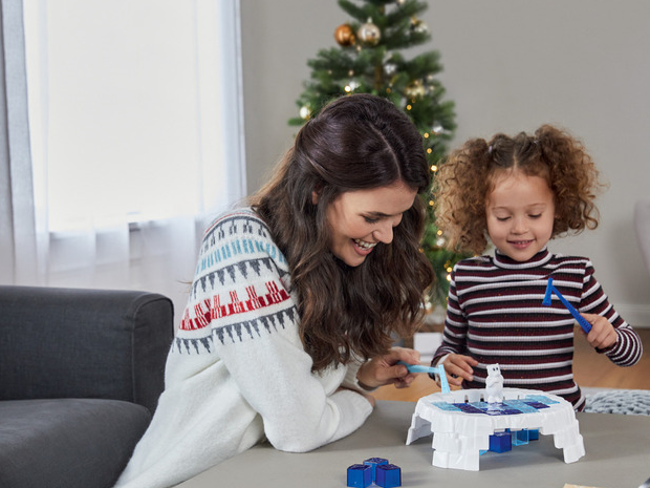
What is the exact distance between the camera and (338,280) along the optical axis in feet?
3.78

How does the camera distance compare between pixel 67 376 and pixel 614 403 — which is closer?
pixel 614 403

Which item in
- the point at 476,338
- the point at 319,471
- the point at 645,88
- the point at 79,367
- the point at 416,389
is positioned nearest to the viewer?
the point at 319,471

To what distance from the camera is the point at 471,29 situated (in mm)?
4632

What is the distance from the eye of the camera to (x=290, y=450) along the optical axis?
1.04 metres

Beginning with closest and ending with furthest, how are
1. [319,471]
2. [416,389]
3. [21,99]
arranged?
[319,471] < [21,99] < [416,389]

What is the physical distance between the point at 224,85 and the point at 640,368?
7.03ft

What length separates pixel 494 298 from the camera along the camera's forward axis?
139 centimetres

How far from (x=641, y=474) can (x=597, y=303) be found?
0.49 m

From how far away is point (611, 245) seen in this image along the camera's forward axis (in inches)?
176

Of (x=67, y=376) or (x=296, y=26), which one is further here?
(x=296, y=26)

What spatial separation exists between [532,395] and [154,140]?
2.60m

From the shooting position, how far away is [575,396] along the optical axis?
1.35m

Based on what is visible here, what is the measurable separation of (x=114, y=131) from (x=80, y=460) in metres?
1.85

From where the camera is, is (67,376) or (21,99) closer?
(67,376)

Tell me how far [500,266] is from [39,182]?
1.81 m

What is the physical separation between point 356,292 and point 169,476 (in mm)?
351

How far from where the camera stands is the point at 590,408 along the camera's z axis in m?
1.53

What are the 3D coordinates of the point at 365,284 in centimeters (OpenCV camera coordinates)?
(6, 6, 123)

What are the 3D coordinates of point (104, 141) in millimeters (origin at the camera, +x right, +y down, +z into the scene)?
(-767, -357, 3096)

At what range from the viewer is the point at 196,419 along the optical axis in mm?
1121

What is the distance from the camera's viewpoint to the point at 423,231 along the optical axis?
1.31 meters

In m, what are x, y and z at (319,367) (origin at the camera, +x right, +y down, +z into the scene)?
(-0.01, 0.16, 1.13)
